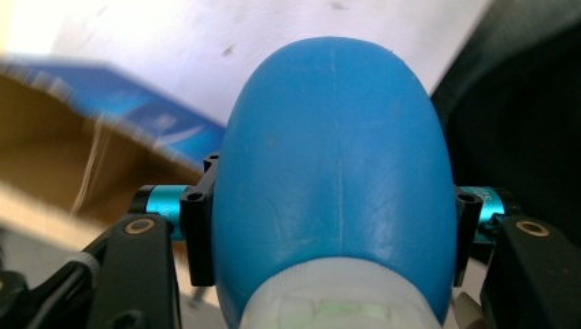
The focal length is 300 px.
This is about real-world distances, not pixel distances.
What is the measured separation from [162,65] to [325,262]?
0.386 m

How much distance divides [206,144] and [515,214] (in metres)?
0.261

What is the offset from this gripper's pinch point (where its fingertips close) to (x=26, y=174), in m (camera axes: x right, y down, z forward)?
(-0.254, 0.002, 0.160)

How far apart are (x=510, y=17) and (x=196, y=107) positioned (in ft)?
1.498

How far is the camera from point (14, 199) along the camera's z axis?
24.8 cm

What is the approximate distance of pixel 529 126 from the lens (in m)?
0.389

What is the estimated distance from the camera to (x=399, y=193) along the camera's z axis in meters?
0.068

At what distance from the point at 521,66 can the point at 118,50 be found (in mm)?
530

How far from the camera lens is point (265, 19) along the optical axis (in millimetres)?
362

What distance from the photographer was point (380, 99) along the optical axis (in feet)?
0.252

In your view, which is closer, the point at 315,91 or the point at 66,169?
the point at 315,91

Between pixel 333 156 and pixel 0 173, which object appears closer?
pixel 333 156

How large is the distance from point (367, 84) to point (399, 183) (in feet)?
0.091

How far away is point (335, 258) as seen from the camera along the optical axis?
0.062 meters

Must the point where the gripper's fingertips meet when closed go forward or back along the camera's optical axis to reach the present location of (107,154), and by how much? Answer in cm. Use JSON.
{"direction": "forward", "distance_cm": 15.6}

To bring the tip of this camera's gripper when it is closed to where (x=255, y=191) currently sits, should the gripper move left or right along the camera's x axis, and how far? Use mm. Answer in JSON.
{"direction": "left", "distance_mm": 18}

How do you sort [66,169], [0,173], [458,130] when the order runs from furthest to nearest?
[458,130] → [66,169] → [0,173]

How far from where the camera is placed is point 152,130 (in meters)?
0.253

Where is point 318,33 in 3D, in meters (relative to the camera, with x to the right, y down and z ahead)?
(0.034, -0.162, 0.368)

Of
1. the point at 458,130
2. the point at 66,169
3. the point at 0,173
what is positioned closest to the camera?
the point at 0,173

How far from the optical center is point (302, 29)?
1.200 feet

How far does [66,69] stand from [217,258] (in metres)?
0.301

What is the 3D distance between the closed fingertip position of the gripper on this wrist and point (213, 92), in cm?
31.1

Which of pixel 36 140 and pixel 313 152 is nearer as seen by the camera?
pixel 313 152

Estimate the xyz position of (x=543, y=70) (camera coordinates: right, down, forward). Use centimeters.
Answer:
(32.6, -12.1, 38.1)

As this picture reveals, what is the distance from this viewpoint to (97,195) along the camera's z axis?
0.925ft

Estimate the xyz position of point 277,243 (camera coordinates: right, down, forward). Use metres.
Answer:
(-0.003, 0.017, 0.065)
